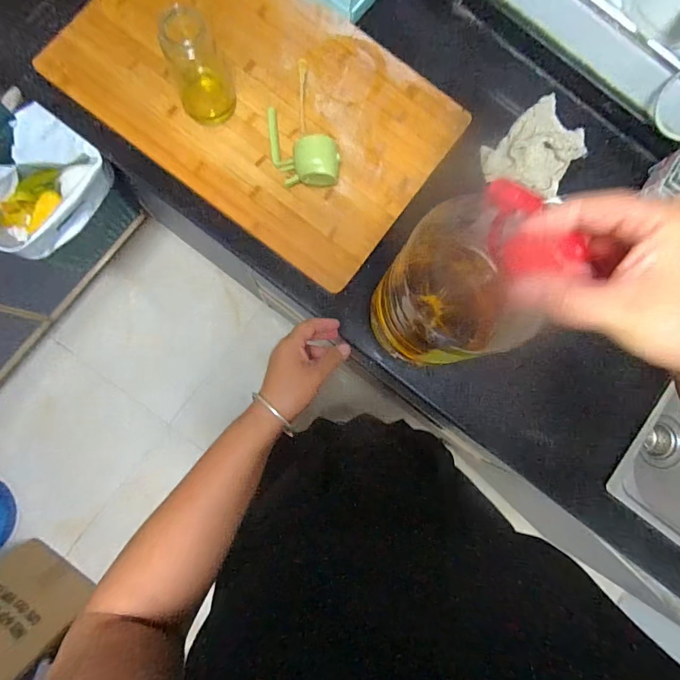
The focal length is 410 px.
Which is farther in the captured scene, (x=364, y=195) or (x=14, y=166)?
(x=14, y=166)

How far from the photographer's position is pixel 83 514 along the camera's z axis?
4.067 feet

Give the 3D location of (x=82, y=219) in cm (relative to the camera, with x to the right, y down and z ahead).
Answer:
(-48.3, -22.6, 77.0)

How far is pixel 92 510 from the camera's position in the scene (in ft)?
4.096

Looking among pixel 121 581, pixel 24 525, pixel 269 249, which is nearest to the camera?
pixel 121 581

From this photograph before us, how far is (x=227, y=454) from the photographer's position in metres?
0.376

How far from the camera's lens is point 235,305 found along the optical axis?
1.326 meters

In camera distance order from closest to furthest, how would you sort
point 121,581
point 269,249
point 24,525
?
1. point 121,581
2. point 269,249
3. point 24,525

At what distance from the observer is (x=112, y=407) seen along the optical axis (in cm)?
129.0

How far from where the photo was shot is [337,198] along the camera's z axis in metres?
0.614

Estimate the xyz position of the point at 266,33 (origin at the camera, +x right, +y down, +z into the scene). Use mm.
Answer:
(-112, -467, 623)

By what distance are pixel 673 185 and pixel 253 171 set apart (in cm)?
61.5

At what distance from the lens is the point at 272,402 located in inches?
15.64

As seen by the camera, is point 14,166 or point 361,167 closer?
point 361,167

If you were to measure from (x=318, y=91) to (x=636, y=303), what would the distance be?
57.7cm

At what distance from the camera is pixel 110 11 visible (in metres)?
0.604

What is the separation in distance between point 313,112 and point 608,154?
49.1 centimetres

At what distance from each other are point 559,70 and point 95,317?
1.289m

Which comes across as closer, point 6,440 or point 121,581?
point 121,581

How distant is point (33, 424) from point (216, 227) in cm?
108.1

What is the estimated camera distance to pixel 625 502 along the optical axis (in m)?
0.616

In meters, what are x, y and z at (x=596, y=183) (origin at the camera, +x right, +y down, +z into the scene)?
(0.448, -0.273, 0.715)

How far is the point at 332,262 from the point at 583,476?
495mm
